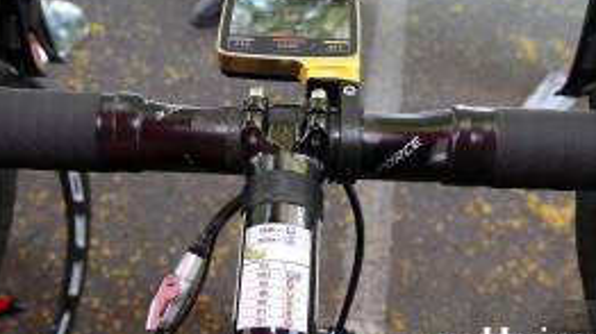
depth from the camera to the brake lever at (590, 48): 0.489 metres.
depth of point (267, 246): 0.367 metres.
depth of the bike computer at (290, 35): 0.448 metres.
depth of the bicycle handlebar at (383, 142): 0.416 metres.
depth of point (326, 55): 0.437 metres.
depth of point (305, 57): 0.438 metres.
